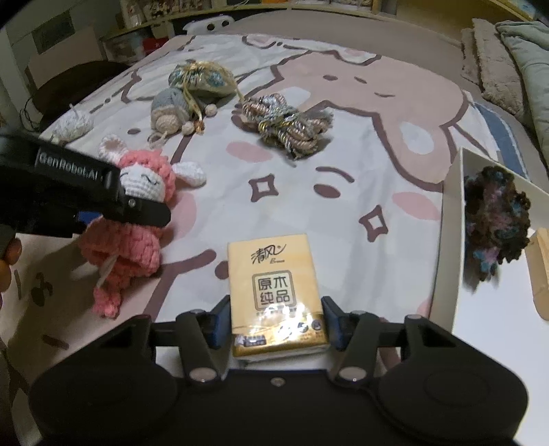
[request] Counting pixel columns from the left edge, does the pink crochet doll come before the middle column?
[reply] yes
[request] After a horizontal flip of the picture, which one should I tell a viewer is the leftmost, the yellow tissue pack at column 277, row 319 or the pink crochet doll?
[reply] the yellow tissue pack
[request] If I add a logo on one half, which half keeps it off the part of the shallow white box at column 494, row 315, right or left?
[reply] left
